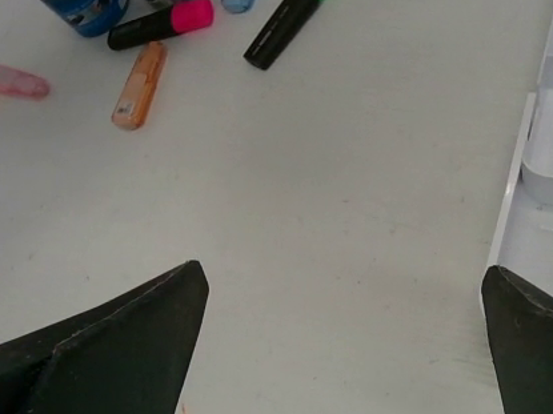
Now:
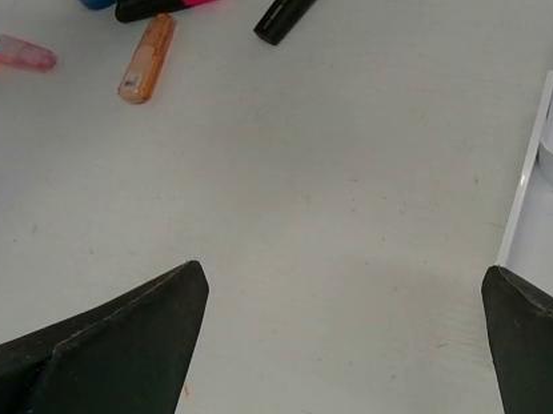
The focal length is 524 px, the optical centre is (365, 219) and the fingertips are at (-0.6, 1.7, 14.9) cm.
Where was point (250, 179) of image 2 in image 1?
[242, 201]
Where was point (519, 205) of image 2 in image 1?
[504, 222]
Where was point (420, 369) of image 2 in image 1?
[413, 385]
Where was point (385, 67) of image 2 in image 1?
[372, 90]
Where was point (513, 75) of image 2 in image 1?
[495, 96]
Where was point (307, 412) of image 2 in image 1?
out of view
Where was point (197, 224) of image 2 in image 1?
[192, 246]
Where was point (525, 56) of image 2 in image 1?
[506, 78]
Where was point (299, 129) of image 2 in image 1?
[289, 152]
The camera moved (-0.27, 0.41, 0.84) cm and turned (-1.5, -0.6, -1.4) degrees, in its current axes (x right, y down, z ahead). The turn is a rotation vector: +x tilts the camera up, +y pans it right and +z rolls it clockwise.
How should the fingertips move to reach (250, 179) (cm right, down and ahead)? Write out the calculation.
Match in image 1: (242, 201)
Lens distortion: small
Corrected for the turn = (242, 201) rotated by (1.5, 0.6, 1.4) degrees = (248, 184)
Disparity in y = 184 − 179 = 5 px, too small to triangulate
Estimated depth ≈ 36.4 cm
Right of the camera = (x − centre x) × depth / focal length = (250 − 365) × 36.4 / 524 = -8.0 cm
Down from the camera = (y − centre y) × depth / focal length = (179 − 219) × 36.4 / 524 = -2.8 cm
Offset = (right, down, depth) − fingertips = (-8.0, -2.8, 36.4) − (-0.6, 1.7, 14.9) = (-7.4, -4.5, 21.5) cm
Is that point where the fingertips would close? no
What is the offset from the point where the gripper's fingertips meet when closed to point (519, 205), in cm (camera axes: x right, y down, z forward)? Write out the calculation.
Match in image 1: (504, 222)
Lens distortion: small
Corrected for the turn = (504, 222) rotated by (1.5, 0.6, 1.4) degrees = (510, 212)
Disparity in x = 510 − 519 = -9 px, too small to triangulate
Estimated depth ≈ 25.6 cm
Right of the camera = (x − centre x) × depth / focal length = (519 − 365) × 25.6 / 524 = 7.5 cm
Down from the camera = (y − centre y) × depth / focal length = (205 − 219) × 25.6 / 524 = -0.7 cm
Offset = (right, down, depth) − fingertips = (7.5, -0.7, 25.6) − (-0.6, 1.7, 14.9) = (8.1, -2.4, 10.7) cm
Is that point where the fingertips would close? no
